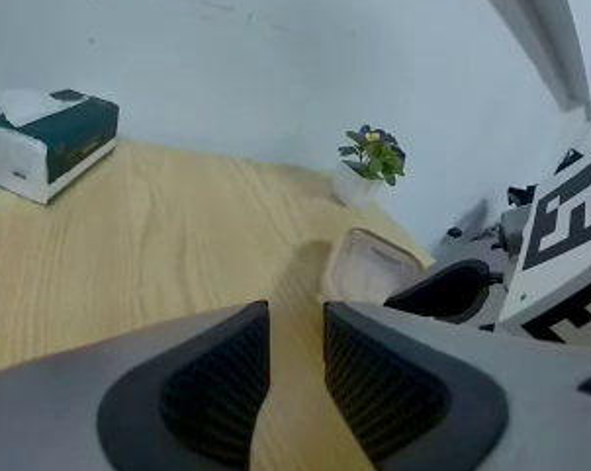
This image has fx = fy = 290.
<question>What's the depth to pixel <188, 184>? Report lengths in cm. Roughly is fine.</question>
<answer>about 40 cm</answer>
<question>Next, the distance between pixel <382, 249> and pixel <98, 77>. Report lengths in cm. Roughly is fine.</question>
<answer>about 48 cm</answer>
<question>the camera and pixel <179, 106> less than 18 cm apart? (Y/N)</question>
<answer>N</answer>
